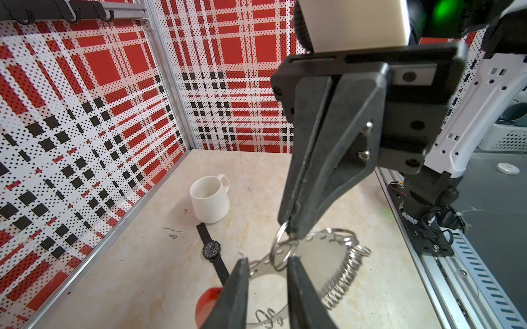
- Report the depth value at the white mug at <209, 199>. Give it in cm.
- 44.7 cm
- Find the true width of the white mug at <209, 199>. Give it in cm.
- 9.2 cm
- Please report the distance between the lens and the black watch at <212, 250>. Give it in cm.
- 42.7 cm
